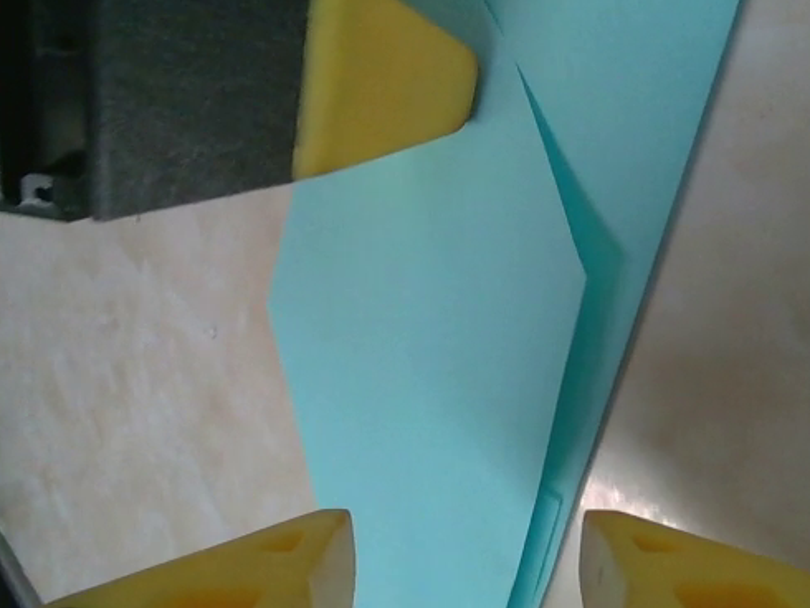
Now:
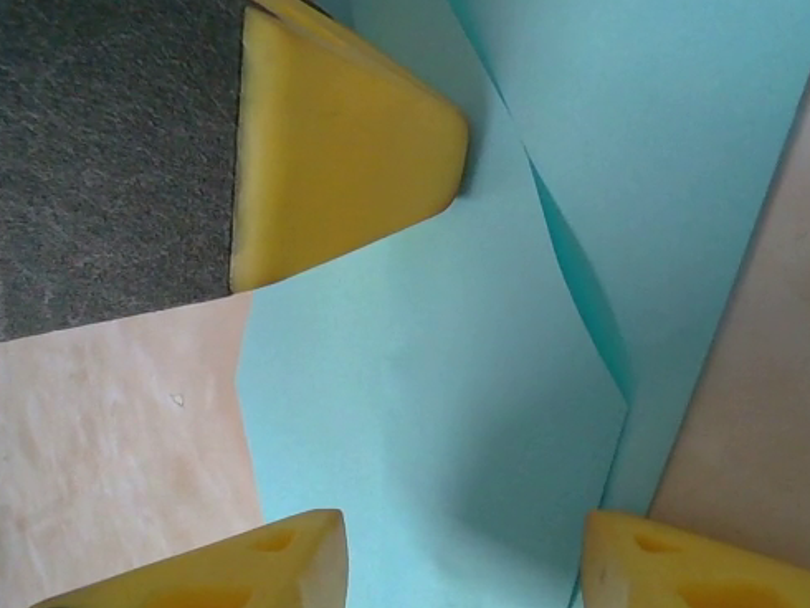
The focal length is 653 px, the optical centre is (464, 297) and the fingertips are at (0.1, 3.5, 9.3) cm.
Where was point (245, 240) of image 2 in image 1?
[306, 135]
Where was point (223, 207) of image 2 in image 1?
[290, 108]
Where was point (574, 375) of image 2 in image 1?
[559, 257]
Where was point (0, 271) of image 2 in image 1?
[109, 161]
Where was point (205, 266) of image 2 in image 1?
[273, 157]
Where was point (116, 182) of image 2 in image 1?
[206, 86]
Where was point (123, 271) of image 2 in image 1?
[207, 160]
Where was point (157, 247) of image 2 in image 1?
[236, 140]
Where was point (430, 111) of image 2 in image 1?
[448, 47]
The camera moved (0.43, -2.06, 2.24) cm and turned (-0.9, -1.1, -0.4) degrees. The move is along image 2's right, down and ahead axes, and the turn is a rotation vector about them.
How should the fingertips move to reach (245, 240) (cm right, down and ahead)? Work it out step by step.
Match in image 1: (306, 135)
Lens distortion: small
Without the rotation = (306, 135) rotated by (0.9, 1.1, 0.4) degrees = (320, 124)
Disparity in y = 124 - 240 = -116 px
Pixels from centre = 124 - 297 = -173 px
Depth = (focal length · move down - pixels from centre · move ahead) / disparity = (653 · (-2.06) - (-173) · 2.24) / (-116) = (-1345.18 - (-387.52)) / (-116) = -957.66 / (-116) = 8.3 cm
Right of the camera = (x - centre x) · depth / focal length = (245 - 464) · 8.3 / 653 = -2.8 cm
Down from the camera = (y - centre y) · depth / focal length = (240 - 297) · 8.3 / 653 = -0.7 cm
From the fingertips = (right, down, depth) - fingertips = (-2.8, -0.7, 8.3) - (0.1, 3.5, 9.3) = (-2.9, -4.2, -1.0) cm
Between the fingers? no
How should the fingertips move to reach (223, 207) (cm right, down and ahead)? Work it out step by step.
Match in image 1: (290, 108)
Lens distortion: small
Without the rotation = (290, 108) rotated by (0.9, 1.1, 0.4) degrees = (304, 97)
Disparity in y = 97 - 207 = -110 px
Pixels from centre = 97 - 297 = -200 px
Depth = (focal length · move down - pixels from centre · move ahead) / disparity = (653 · (-2.06) - (-200) · 2.24) / (-110) = (-1345.18 - (-448)) / (-110) = -897.18 / (-110) = 8.2 cm
Right of the camera = (x - centre x) · depth / focal length = (223 - 464) · 8.2 / 653 = -3.0 cm
Down from the camera = (y - centre y) · depth / focal length = (207 - 297) · 8.2 / 653 = -1.1 cm
From the fingertips = (right, down, depth) - fingertips = (-3.0, -1.1, 8.2) - (0.1, 3.5, 9.3) = (-3.1, -4.6, -1.1) cm
Between the fingers? no
